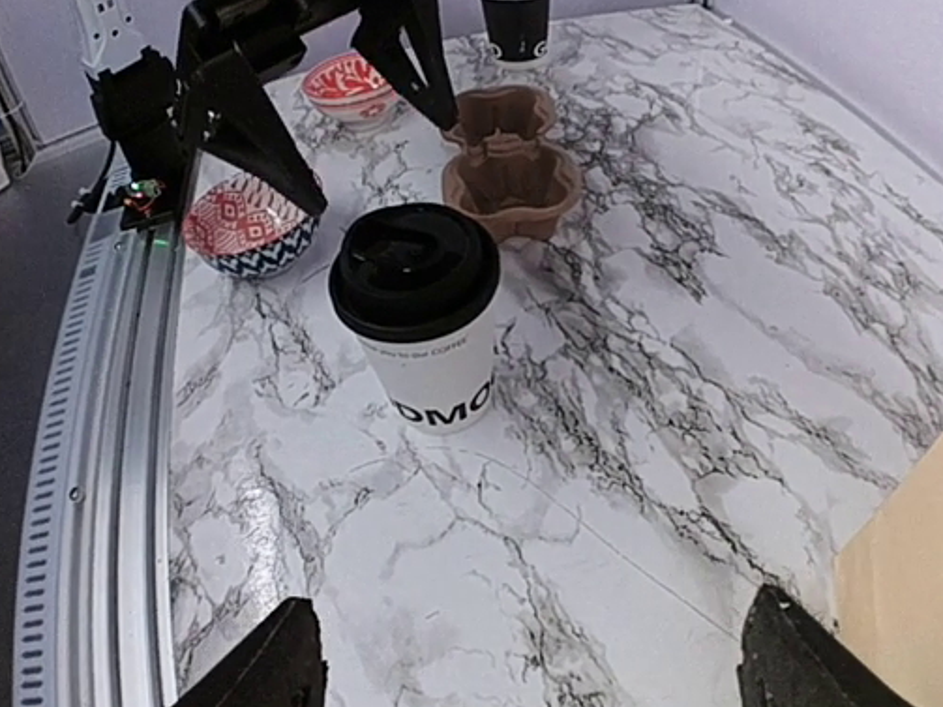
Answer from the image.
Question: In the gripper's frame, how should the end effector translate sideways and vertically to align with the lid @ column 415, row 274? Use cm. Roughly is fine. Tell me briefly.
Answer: Shift 5 centimetres to the left and 3 centimetres down.

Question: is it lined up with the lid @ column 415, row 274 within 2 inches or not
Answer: no

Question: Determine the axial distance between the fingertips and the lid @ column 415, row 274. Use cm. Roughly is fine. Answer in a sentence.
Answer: The axial distance from the jaws to the lid @ column 415, row 274 is 22 centimetres.

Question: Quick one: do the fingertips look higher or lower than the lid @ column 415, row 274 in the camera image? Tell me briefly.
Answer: The fingertips are lower in the camera image.

